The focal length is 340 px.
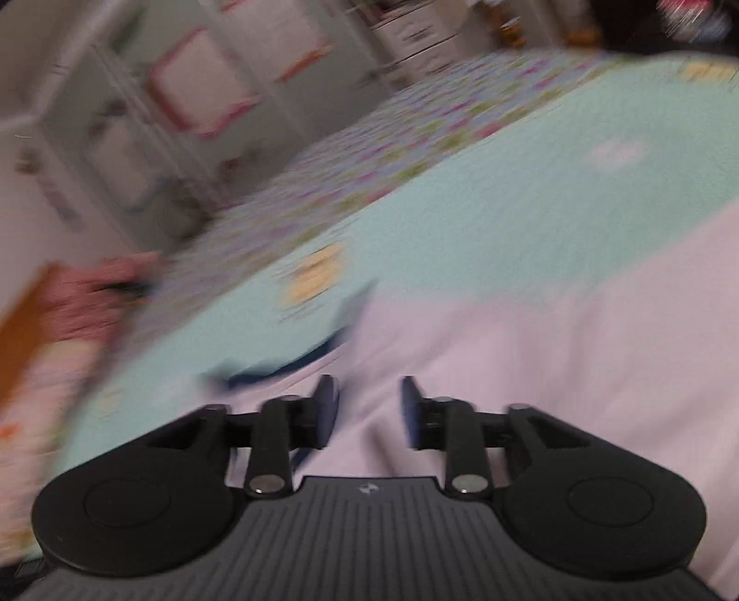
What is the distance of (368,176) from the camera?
0.50 m

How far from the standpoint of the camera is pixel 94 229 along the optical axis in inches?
67.25

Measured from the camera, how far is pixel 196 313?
0.55 meters

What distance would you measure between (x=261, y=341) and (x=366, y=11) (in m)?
1.91

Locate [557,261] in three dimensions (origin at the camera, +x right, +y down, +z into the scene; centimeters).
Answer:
(11.4, -2.6, 18.8)

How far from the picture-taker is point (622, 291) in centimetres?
14.3

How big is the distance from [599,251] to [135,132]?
7.978ft

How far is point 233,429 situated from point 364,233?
0.31 metres

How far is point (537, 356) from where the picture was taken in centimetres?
15.3

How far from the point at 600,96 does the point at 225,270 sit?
66.2cm

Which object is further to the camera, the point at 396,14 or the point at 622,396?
the point at 396,14

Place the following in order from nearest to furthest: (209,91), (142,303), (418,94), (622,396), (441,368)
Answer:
(622,396) < (441,368) < (418,94) < (142,303) < (209,91)

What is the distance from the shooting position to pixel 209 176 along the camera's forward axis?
1880 mm

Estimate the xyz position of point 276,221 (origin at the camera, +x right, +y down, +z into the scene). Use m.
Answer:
(-0.176, -0.154, 0.620)

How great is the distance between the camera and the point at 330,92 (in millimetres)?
1648

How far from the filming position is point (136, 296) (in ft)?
3.52

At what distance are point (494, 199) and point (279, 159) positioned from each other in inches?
73.81

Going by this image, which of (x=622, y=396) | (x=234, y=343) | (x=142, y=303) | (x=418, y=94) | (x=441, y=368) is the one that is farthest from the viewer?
(x=142, y=303)

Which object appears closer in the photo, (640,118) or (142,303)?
(640,118)

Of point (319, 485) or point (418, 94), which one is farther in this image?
point (418, 94)

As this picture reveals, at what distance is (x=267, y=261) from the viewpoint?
1.620 feet

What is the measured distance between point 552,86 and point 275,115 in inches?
67.57

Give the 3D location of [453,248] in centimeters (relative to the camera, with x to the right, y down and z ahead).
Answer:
(6.4, -4.3, 25.8)
